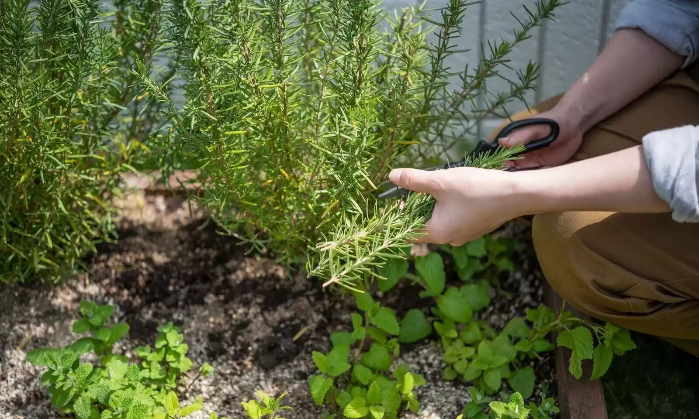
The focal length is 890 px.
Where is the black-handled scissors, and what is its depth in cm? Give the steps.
Position in the image: (495, 146)
Edge pixels: (379, 195), (558, 124)
Apparent span = √((558 − 379)² + (195 − 124)²) = 193 px
Real span ≈ 19.1 cm
Depth = focal length × real span ÷ apparent span = 890 × 19.1 ÷ 193 = 88.1 cm
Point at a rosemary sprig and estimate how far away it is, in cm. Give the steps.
Position in the image: (384, 232)
Edge pixels: (310, 274), (520, 145)
Apparent span = √((520 − 310)² + (274 − 145)²) = 246 px
Real span ≈ 21.6 cm
Depth = focal length × real span ÷ apparent span = 890 × 21.6 ÷ 246 = 78.1 cm
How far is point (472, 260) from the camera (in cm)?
104.1
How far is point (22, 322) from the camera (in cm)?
98.3
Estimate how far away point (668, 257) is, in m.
0.838
